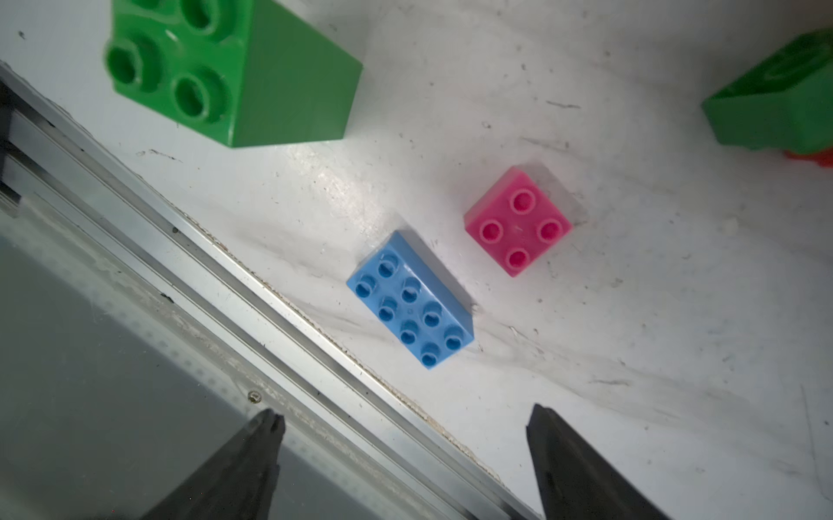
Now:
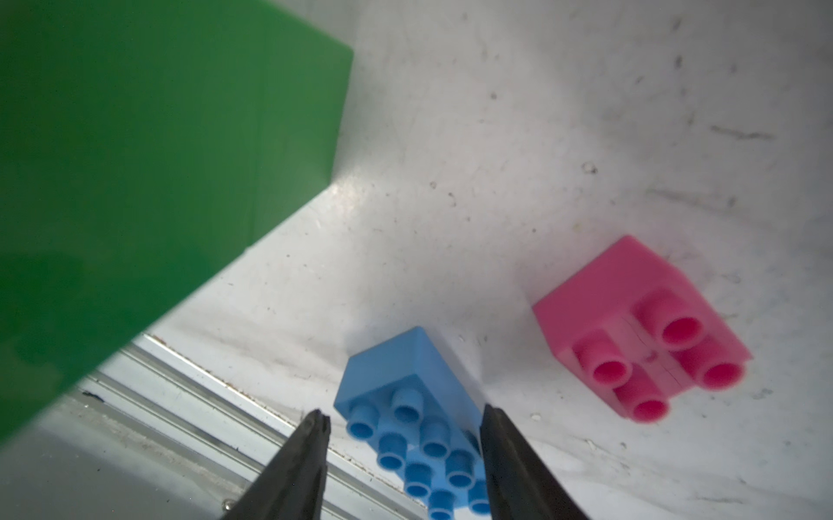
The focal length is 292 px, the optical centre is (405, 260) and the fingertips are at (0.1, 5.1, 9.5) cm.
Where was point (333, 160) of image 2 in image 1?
[347, 123]
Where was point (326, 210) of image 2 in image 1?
[339, 151]
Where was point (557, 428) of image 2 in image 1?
[489, 316]
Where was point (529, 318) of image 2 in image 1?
[461, 224]
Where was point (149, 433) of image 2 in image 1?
[202, 330]
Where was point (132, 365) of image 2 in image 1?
[199, 269]
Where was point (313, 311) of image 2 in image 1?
[328, 222]
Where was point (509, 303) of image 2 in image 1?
[449, 214]
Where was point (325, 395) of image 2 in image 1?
[331, 291]
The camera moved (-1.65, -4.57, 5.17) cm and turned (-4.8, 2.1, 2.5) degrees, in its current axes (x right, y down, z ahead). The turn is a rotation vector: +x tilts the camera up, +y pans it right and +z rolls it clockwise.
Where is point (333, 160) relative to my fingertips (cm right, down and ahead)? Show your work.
Same point in image 1: (347, 123)
Lens distortion: small, but non-square pixels can throw off triangulation
Depth by eye ≈ 7.6 cm
Right of the camera ≈ -1.9 cm
Down from the camera ≈ -2.4 cm
Offset = (right, down, depth) − fingertips = (-1.9, -2.4, 7.6) − (0.1, 5.1, 9.5) = (-2.0, -7.5, -1.9) cm
Between the fingers? no
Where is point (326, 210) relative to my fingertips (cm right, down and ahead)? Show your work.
Same point in image 1: (339, 151)
Lens distortion: small, but non-square pixels can throw off triangulation
Depth by eye ≈ 8.3 cm
Right of the camera = (x − centre x) × depth ÷ focal length = (326 − 405) × 8.3 ÷ 292 = -2.2 cm
Down from the camera = (y − centre y) × depth ÷ focal length = (210 − 260) × 8.3 ÷ 292 = -1.4 cm
Offset = (right, down, depth) − fingertips = (-2.2, -1.4, 8.3) − (0.1, 5.1, 9.5) = (-2.3, -6.5, -1.2) cm
Between the fingers? no
